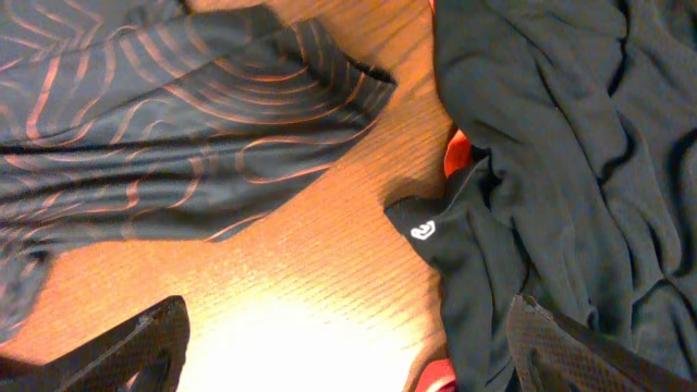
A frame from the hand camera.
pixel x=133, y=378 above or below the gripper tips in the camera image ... below
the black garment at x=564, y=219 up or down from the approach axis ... down
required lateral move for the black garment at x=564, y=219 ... right
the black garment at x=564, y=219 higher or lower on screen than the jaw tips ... higher
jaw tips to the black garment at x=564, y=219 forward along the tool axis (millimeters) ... 131
